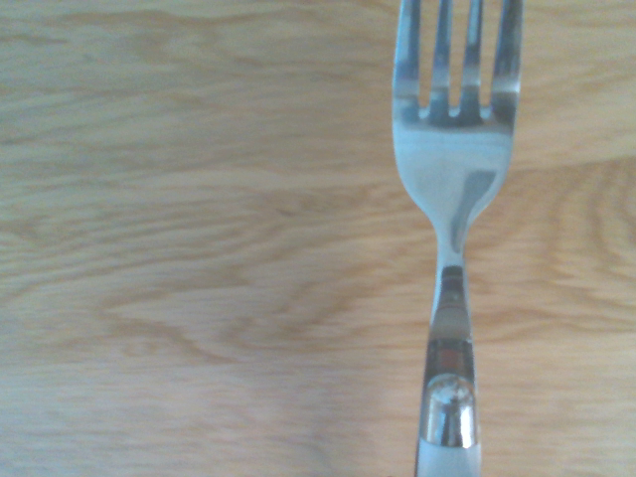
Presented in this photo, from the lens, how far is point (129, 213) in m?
0.18

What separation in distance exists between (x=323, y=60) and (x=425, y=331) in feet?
0.28

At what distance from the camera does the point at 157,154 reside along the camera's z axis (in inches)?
7.08

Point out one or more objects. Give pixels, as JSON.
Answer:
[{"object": "fork", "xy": [453, 257]}]

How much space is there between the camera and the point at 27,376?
0.19 m

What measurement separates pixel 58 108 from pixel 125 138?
2.2 cm

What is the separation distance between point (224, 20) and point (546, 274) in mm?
118

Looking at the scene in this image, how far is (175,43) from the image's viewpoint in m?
0.18

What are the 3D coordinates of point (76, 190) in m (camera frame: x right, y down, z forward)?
(-0.073, -0.013, 0.182)

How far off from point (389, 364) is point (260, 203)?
0.06 m

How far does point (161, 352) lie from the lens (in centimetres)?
18.3

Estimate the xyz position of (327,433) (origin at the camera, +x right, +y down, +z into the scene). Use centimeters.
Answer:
(0.2, 6.0, 18.0)

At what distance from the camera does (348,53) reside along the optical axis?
0.17 meters

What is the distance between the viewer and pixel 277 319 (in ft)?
0.59

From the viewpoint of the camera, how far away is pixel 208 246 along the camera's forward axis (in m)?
0.18
